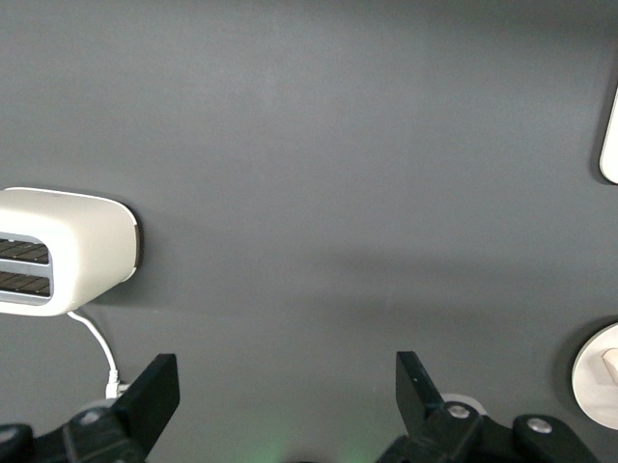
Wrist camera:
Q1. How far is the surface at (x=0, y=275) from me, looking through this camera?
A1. Around 19.1 inches.

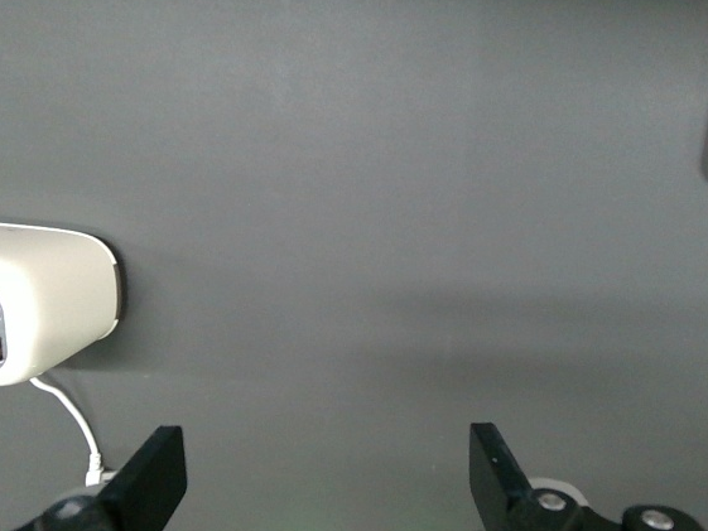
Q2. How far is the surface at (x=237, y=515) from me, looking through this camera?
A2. Around 26.4 inches.

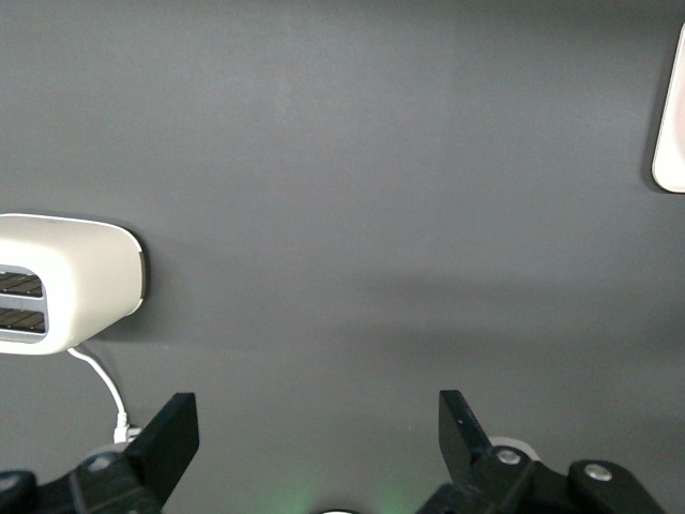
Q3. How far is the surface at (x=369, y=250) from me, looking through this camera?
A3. Around 22.7 inches.

